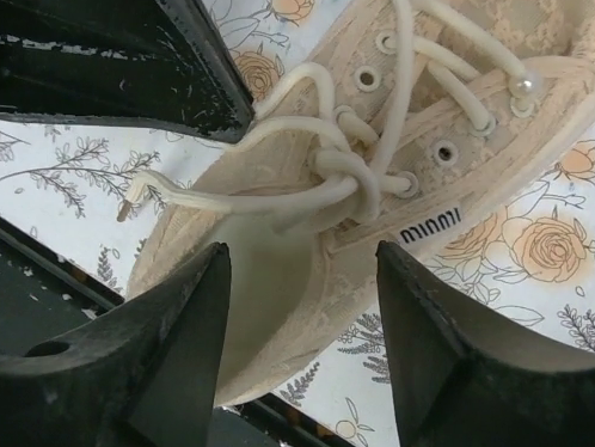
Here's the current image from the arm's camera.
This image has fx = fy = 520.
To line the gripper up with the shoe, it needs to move 0.03 meters to the right.
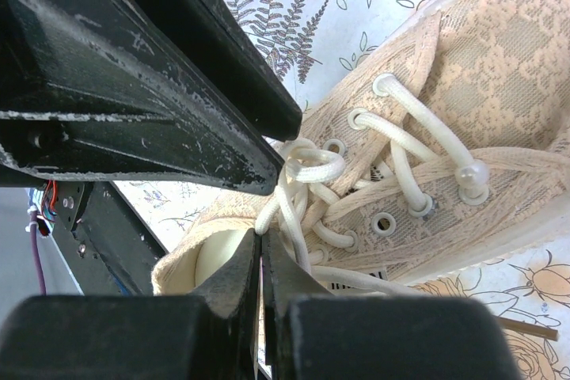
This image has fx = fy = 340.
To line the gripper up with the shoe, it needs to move 0.08 meters to the right.
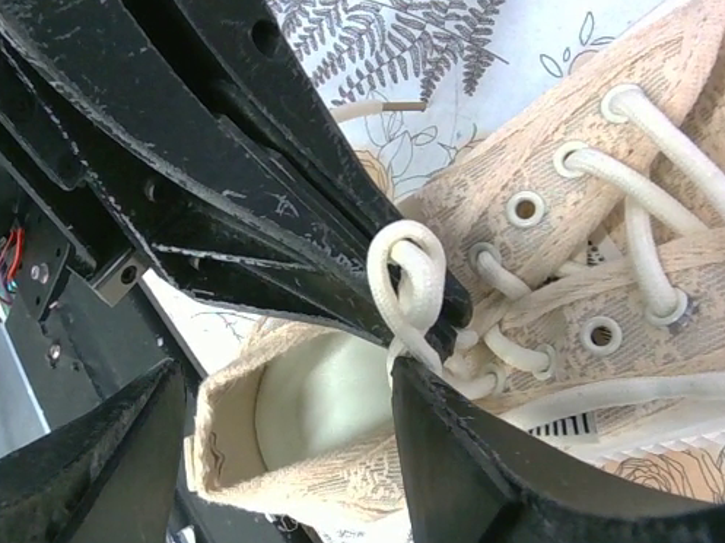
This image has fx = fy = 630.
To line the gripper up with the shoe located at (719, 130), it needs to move 0.10 meters to the right.
